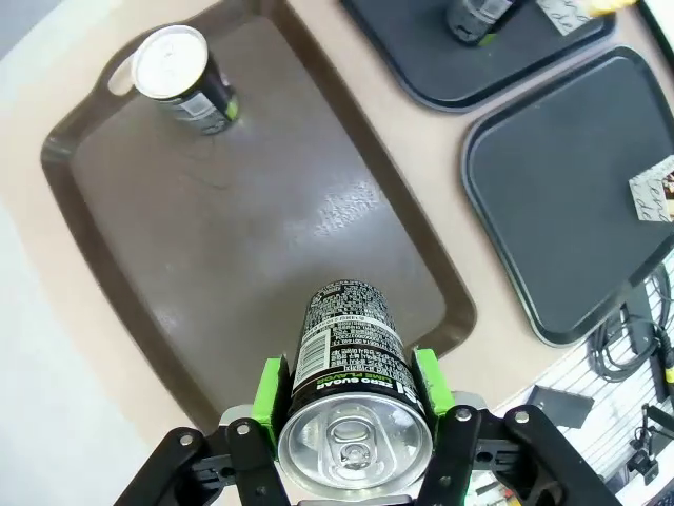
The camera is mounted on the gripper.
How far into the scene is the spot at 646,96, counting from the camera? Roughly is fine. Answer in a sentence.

The spot at 646,96 has a depth from the camera of 34 cm.

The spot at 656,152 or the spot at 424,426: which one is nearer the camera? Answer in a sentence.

Measured from the camera, the closer of the spot at 656,152 and the spot at 424,426 is the spot at 424,426.

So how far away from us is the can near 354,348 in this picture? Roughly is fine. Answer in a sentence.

From the viewpoint of this photo, the can near 354,348 is 13 cm away.

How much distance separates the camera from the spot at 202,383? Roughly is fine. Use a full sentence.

The distance between the camera and the spot at 202,383 comes out to 35 cm.

